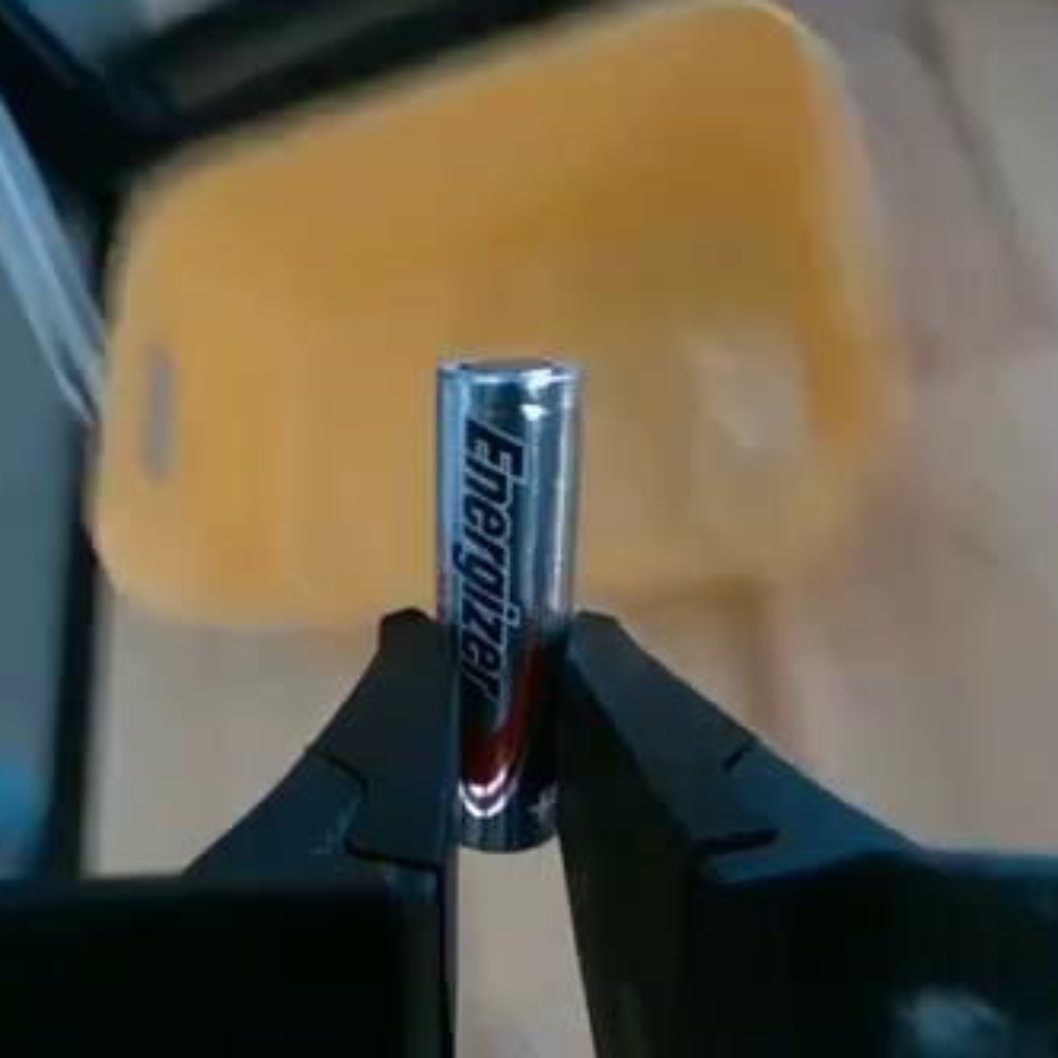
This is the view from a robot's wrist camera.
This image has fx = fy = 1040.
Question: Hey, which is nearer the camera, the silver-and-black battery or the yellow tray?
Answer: The silver-and-black battery.

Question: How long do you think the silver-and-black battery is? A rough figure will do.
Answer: Around 0.05 meters.

